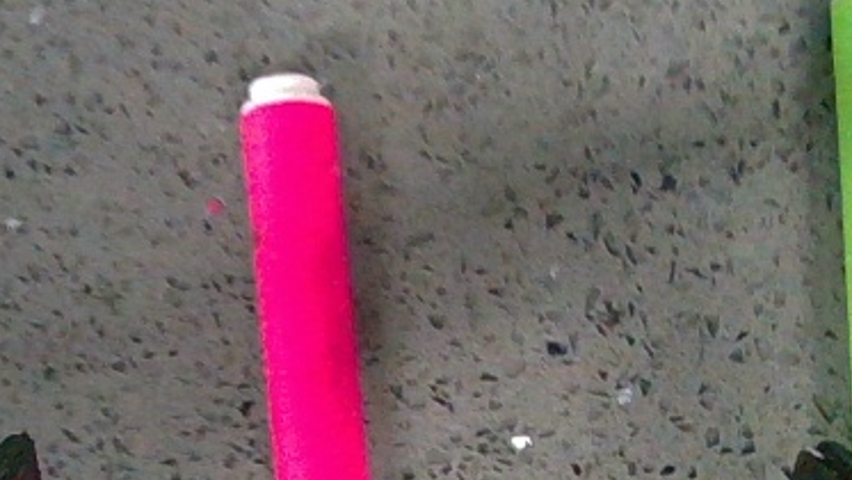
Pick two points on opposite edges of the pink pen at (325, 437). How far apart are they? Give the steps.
Actual span ≈ 1.4 cm
Endpoints: (276, 443), (364, 434)
Span in pixels = √((364 − 276)² + (443 − 434)²) = 88 px
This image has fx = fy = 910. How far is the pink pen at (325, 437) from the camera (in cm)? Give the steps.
Distance = focal length × actual span / span in pixels = 910 × 1.4 / 88 = 14.5 cm
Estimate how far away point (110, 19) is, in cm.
17.0
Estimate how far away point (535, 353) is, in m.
0.147
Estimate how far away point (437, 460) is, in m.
0.150
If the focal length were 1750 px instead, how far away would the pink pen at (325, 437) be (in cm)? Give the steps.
Distance = focal length × actual span / span in pixels = 1750 × 1.4 / 88 = 27.8 cm
